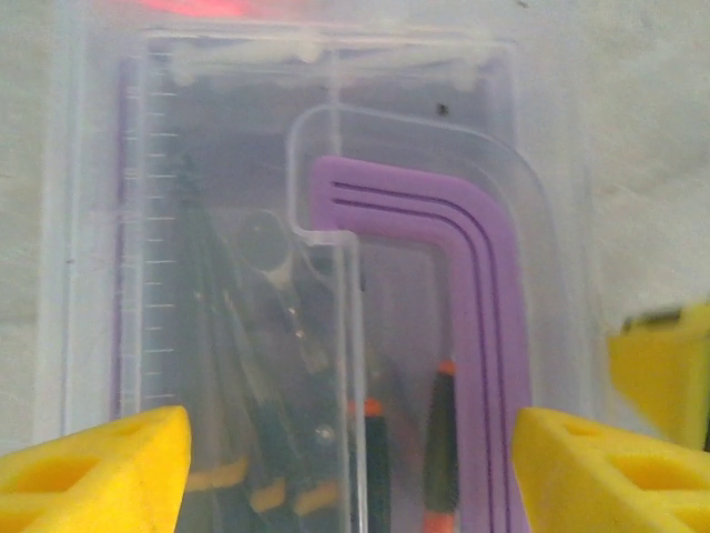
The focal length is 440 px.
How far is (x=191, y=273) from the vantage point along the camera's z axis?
0.722 feet

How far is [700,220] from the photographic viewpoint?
25.1 cm

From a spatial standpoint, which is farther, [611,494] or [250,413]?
[250,413]

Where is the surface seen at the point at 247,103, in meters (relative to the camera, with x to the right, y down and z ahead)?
(-0.054, -0.088, 0.232)

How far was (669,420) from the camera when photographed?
115mm

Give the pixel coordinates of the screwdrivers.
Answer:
[372,445]

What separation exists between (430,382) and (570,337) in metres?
0.083

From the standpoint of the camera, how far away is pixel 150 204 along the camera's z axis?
0.727ft

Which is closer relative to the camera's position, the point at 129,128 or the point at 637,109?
the point at 129,128

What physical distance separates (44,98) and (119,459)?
22.8 centimetres

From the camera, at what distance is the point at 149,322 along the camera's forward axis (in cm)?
21.6

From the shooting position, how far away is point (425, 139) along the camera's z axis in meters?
0.239

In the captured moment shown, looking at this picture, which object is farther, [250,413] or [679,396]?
[250,413]

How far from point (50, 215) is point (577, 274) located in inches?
10.98

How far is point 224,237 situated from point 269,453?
4.30 inches

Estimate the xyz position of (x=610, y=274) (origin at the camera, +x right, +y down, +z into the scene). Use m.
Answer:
(0.147, 0.004, 0.242)

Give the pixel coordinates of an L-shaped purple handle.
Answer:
(477,334)

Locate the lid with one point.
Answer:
(323, 279)

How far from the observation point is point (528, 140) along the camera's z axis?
0.245m

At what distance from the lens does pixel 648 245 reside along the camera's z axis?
24.6cm
